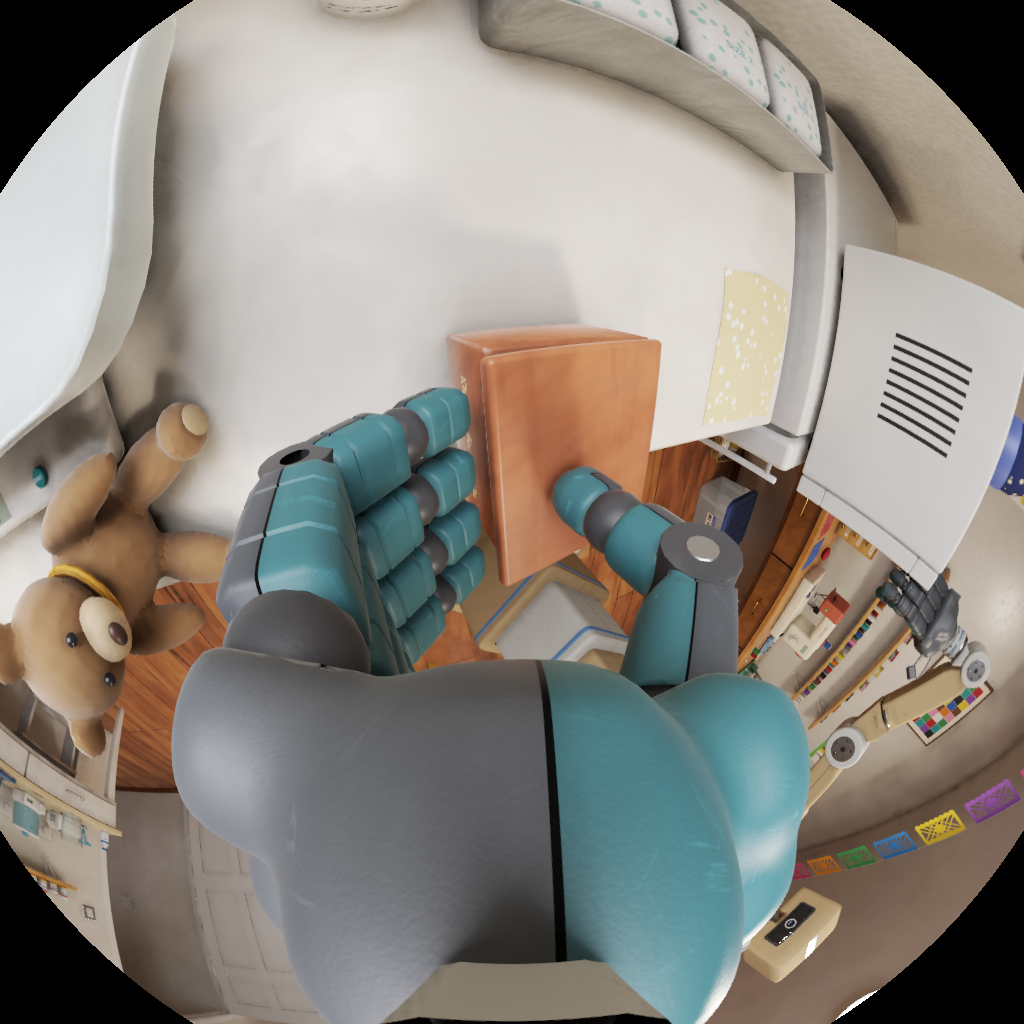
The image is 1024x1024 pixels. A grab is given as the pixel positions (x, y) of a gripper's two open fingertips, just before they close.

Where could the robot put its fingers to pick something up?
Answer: [[173, 374], [215, 468]]

